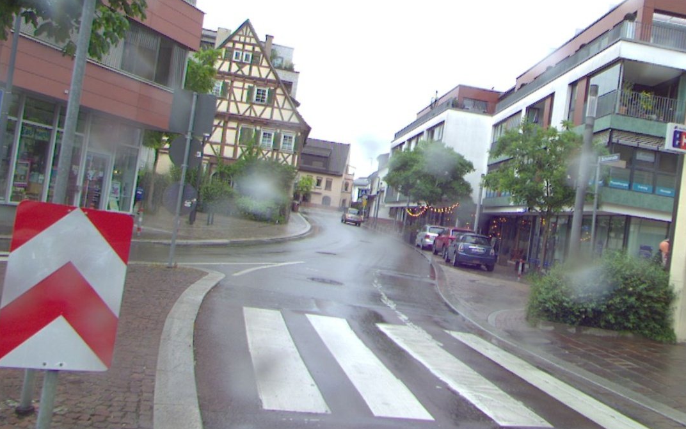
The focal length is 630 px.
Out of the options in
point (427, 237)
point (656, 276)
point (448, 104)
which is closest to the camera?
point (656, 276)

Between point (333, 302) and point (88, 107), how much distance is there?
1165 centimetres

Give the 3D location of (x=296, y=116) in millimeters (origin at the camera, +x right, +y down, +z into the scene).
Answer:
(-3212, -6728, 45834)

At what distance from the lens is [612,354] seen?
8.67 m

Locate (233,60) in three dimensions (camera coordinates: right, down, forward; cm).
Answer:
(-764, -1054, 4588)

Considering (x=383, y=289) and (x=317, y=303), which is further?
(x=383, y=289)

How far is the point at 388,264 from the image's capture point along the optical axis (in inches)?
878

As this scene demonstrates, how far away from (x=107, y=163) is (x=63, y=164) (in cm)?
272

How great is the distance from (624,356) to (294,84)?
67.4 meters

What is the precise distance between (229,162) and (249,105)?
4195 millimetres

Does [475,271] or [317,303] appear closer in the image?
[317,303]

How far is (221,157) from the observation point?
46112 millimetres

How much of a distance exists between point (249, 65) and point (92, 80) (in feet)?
91.2

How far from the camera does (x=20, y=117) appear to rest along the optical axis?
17.8m

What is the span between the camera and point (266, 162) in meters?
45.1

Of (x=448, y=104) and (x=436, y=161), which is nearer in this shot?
(x=436, y=161)

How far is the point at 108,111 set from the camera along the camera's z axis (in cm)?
1942

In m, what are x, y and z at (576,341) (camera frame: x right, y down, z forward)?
(3.84, 2.00, 10.03)

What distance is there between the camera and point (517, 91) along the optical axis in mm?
45239

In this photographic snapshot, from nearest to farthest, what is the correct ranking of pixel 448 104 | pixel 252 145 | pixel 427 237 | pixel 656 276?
pixel 656 276
pixel 427 237
pixel 252 145
pixel 448 104

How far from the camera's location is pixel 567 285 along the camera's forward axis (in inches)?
415

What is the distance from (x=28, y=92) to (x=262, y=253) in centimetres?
736

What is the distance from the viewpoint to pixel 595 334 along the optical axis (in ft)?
33.1
